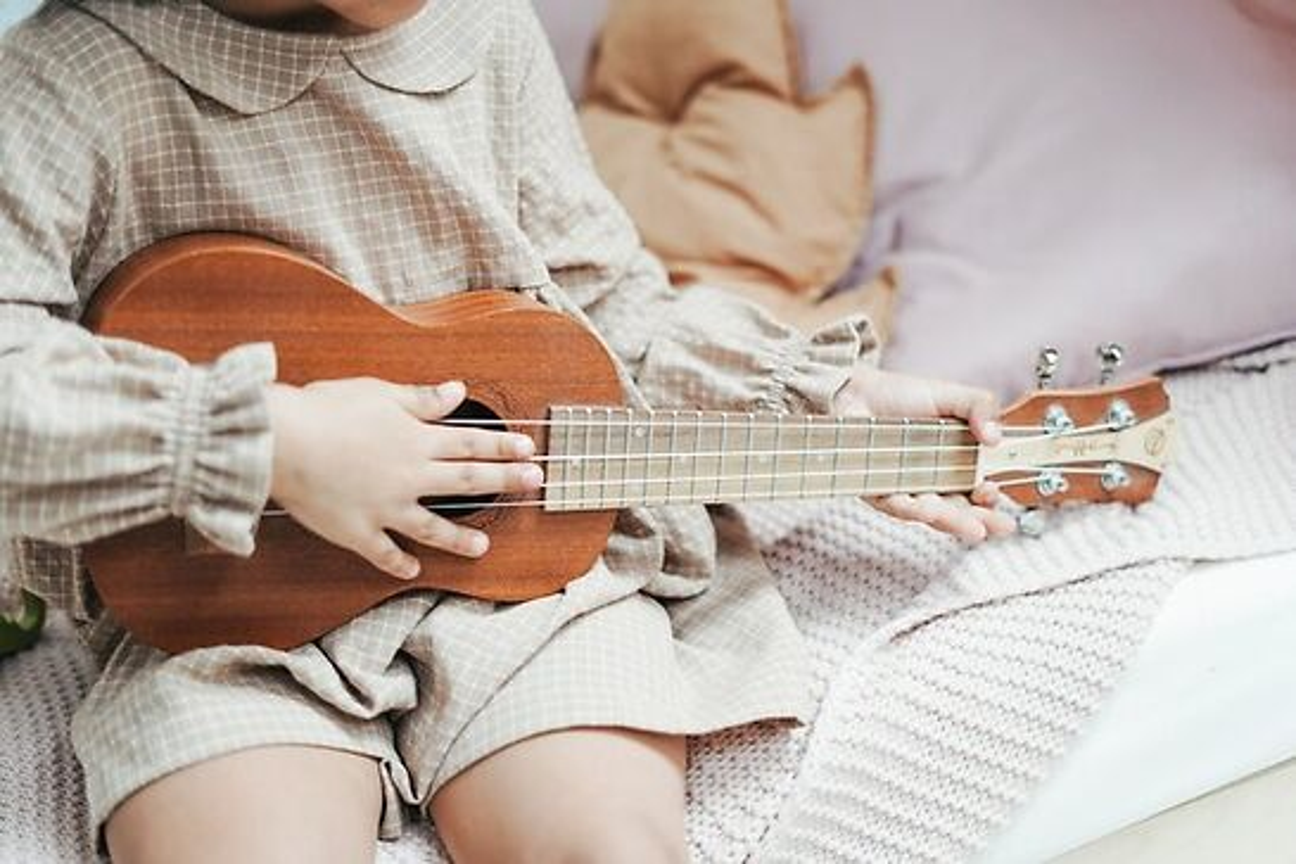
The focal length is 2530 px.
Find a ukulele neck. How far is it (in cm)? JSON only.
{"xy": [744, 459], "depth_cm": 120.3}
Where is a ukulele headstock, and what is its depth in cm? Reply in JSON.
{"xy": [1083, 440], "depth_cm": 128.8}
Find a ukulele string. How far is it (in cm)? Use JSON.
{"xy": [753, 494], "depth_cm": 121.1}
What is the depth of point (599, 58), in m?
1.554
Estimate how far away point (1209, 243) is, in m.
1.409
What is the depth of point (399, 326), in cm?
113.5
